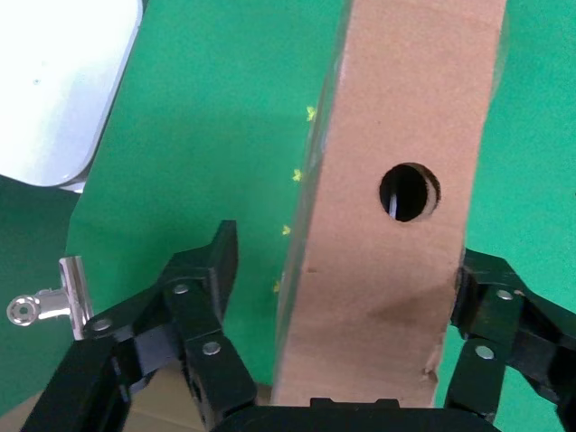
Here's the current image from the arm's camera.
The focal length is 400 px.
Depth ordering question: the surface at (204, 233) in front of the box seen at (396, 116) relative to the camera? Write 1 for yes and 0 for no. 0
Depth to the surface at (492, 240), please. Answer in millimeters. Close to 372 mm.
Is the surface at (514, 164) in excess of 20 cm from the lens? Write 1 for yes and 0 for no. 1
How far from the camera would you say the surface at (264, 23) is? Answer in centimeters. It's about 37.6 cm away.
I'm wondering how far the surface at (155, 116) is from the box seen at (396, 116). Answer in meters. The distance is about 0.310 m.
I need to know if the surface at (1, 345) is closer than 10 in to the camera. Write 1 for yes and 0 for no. 0
